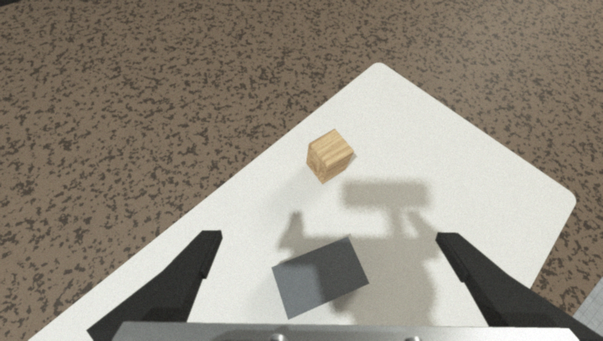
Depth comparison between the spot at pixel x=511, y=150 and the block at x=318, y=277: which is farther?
The spot at pixel x=511, y=150

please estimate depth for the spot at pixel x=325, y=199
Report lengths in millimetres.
270mm

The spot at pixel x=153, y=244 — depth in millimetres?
244mm

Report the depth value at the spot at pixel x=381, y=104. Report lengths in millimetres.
327mm

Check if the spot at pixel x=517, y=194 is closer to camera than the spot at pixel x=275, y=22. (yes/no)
Yes

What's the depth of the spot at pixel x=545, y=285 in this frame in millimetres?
244mm

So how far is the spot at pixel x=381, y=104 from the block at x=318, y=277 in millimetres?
224mm

